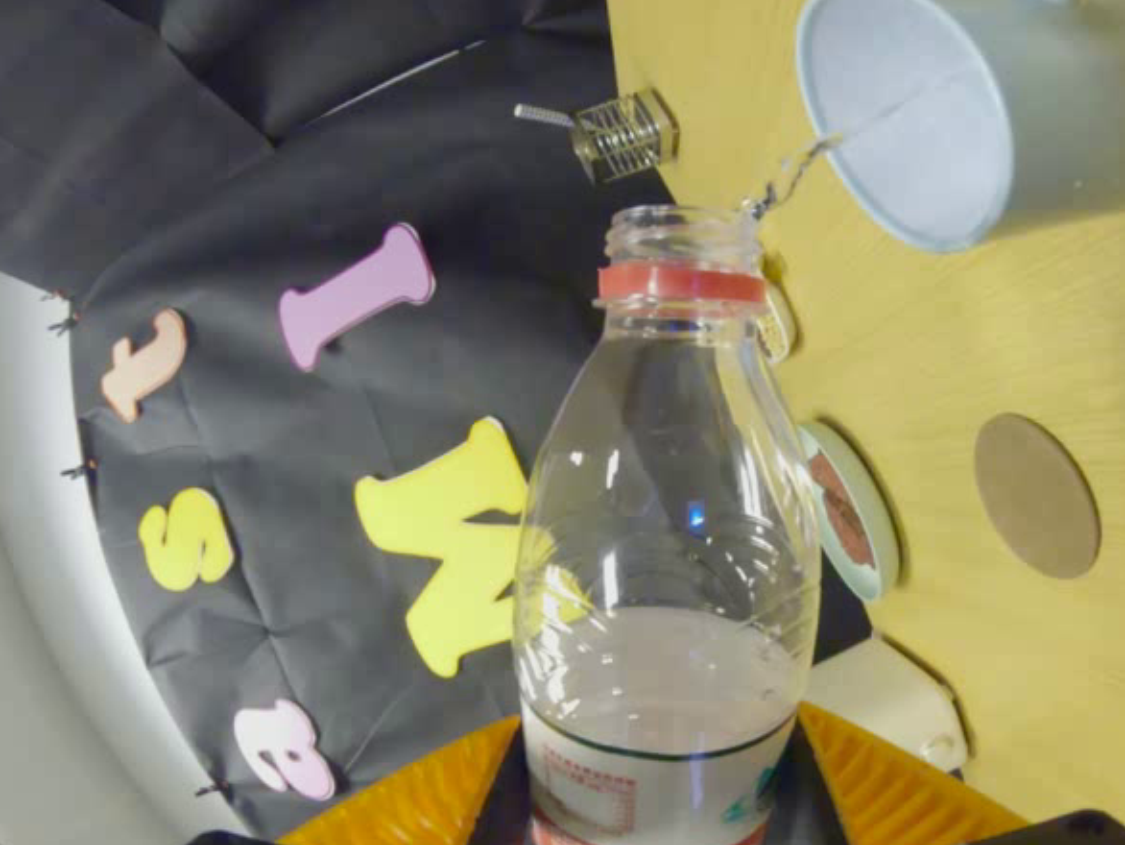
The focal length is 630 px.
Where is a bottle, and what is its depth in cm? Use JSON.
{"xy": [667, 552], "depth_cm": 10.6}
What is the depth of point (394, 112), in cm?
88.6
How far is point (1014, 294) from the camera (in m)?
0.28
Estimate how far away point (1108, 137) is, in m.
0.09
